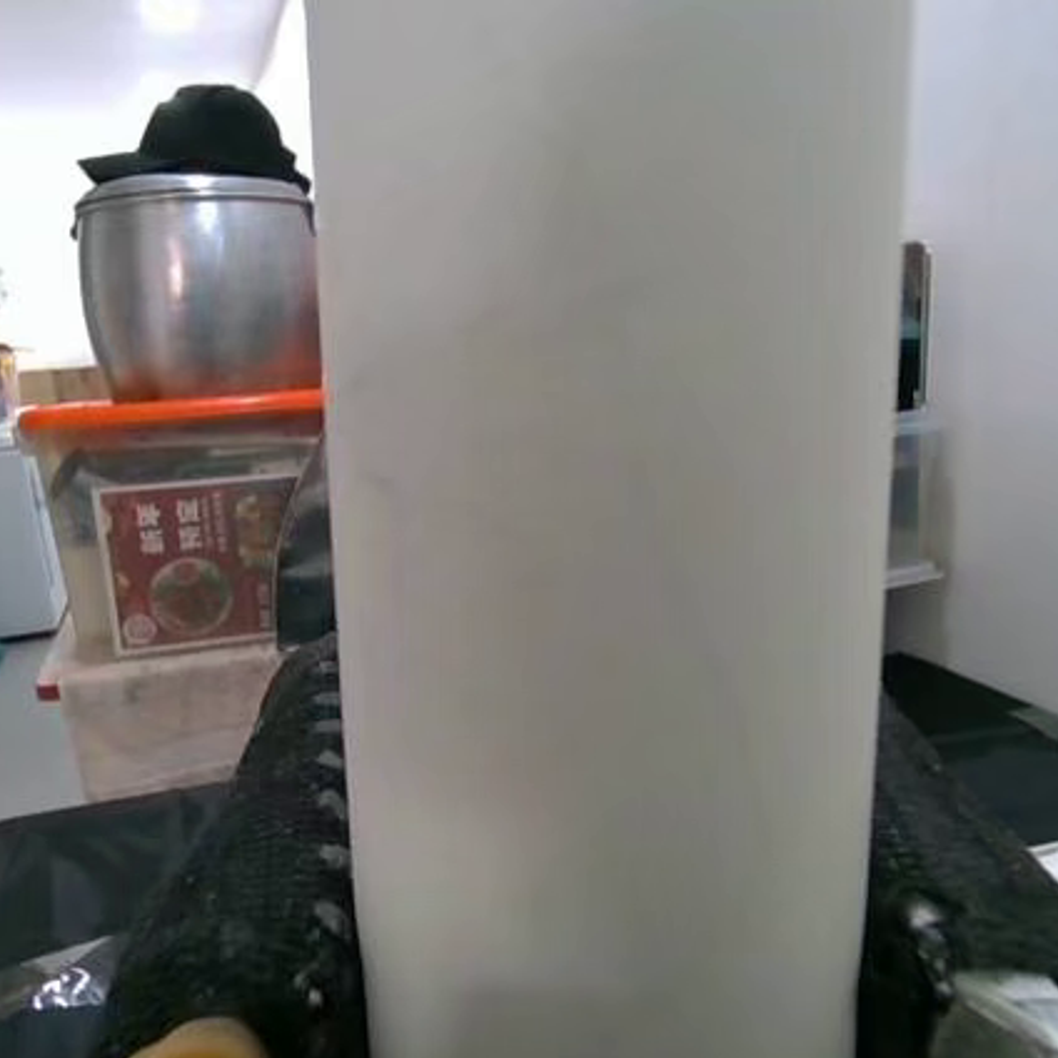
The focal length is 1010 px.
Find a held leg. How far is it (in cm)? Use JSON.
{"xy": [610, 602], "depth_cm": 5.4}
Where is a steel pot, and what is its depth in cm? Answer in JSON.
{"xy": [190, 285], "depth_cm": 115.6}
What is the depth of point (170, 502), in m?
1.15
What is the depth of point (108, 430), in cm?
111.8
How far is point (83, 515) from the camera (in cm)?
114.9
